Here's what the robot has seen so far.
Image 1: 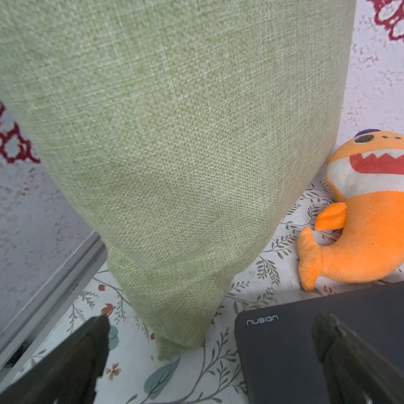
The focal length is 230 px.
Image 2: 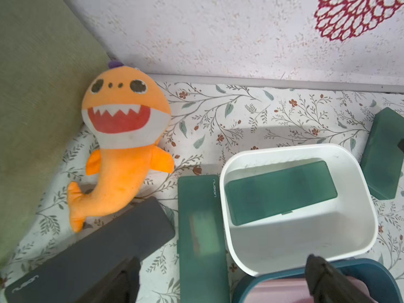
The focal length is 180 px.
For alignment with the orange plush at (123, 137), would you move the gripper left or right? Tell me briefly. Pretty sure it's left.
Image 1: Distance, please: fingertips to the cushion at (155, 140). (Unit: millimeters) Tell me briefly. Estimated at 84mm.
